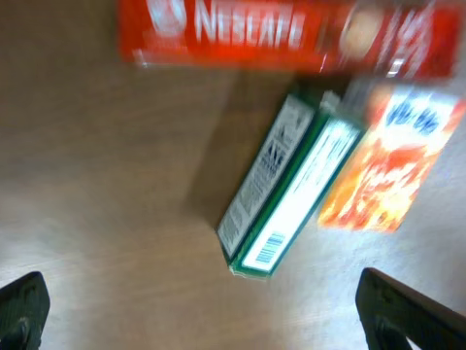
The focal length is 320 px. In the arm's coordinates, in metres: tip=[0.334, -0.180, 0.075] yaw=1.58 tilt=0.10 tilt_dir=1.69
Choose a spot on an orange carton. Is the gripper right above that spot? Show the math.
Orange carton: pixel (414, 115)
Spot straight below the gripper: (188, 169)
Error right in the image ≈ 0.100 m
Error up in the image ≈ 0.036 m
Image right, in the arm's axes = (cos(yaw), sin(yaw)) = (cos(1.58), sin(1.58)) = (-0.009, 1.000)
Image up, in the arm's axes = (-sin(yaw), cos(yaw)) = (-1.000, -0.009)
Move = error right × image right + error up × image up = 0.100 × (-0.009, 1.000) + 0.036 × (-1.000, -0.009) = (-0.037, 0.100) m
Target = tip + move = (0.334, -0.180) + (-0.037, 0.100) = (0.297, -0.080) m
Distance to move = √((-0.037)² + 0.100²) = 0.107 m
Lined up (within 0.02 m)? 0.107 ≥ 0.02, so no
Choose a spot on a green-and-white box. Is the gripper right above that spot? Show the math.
Green-and-white box: pixel (315, 135)
Spot straight below the gripper: (188, 169)
Error right in the image ≈ 0.053 m
Error up in the image ≈ 0.029 m
Image right, in the arm's axes = (cos(yaw), sin(yaw)) = (cos(1.58), sin(1.58)) = (-0.009, 1.000)
Image up, in the arm's axes = (-sin(yaw), cos(yaw)) = (-1.000, -0.009)
Move = error right × image right + error up × image up = 0.053 × (-0.009, 1.000) + 0.029 × (-1.000, -0.009) = (-0.029, 0.053) m
Target = tip + move = (0.334, -0.180) + (-0.029, 0.053) = (0.305, -0.127) m
Distance to move = √((-0.029)² + 0.053²) = 0.060 m
Lined up (within 0.02 m)? 0.060 ≥ 0.02, so no
